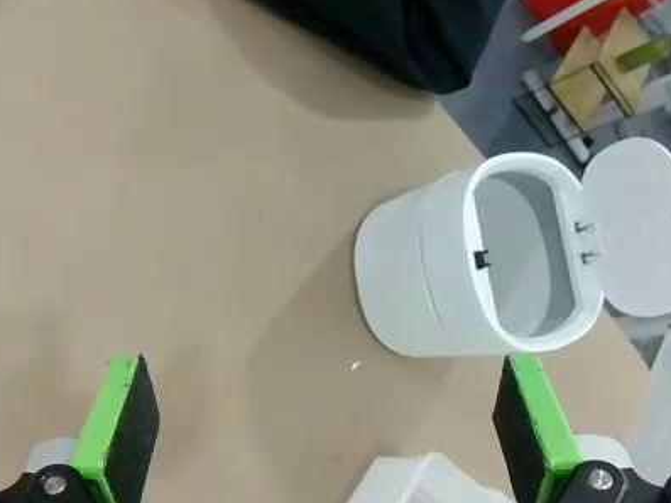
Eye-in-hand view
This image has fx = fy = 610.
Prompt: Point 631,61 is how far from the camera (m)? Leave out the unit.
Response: 1.644

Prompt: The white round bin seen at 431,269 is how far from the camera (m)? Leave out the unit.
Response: 0.391

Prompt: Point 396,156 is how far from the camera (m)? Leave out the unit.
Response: 0.516

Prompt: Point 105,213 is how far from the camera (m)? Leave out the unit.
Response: 0.394

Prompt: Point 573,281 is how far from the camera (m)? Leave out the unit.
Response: 0.426

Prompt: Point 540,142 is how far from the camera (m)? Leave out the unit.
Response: 1.960

